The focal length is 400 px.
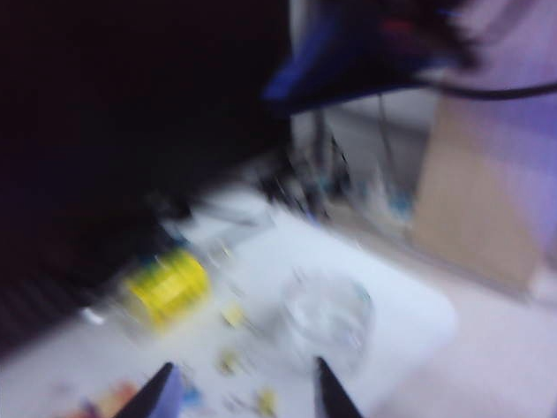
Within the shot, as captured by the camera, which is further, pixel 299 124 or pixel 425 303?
pixel 299 124

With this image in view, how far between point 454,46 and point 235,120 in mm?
459

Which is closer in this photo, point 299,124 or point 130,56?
point 130,56

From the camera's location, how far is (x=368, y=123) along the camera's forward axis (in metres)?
0.85

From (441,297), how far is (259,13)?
1.516 ft

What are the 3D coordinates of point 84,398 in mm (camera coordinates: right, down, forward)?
(-204, 199, 426)

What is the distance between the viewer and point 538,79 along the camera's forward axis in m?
0.50

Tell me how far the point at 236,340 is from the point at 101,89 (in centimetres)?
32.6

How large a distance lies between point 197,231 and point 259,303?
195mm

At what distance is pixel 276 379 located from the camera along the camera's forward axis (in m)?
0.44

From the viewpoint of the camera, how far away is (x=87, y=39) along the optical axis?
41.5 centimetres

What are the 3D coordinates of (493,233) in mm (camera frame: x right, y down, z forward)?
(330, 38, 614)

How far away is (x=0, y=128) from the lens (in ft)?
1.29

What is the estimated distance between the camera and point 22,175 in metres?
0.43

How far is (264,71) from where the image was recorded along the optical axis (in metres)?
0.60

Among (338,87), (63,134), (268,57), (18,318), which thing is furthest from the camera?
(268,57)

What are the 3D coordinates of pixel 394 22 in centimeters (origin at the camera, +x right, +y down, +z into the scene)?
(5.7, -9.1, 19.7)

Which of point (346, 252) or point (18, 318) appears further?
point (346, 252)

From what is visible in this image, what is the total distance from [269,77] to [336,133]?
33.0 centimetres

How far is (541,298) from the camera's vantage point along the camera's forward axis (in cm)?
61.4

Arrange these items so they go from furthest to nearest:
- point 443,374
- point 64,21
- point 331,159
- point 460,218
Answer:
point 331,159 > point 460,218 > point 443,374 > point 64,21

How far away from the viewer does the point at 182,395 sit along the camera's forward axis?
1.388 ft

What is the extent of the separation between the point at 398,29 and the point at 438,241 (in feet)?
1.80
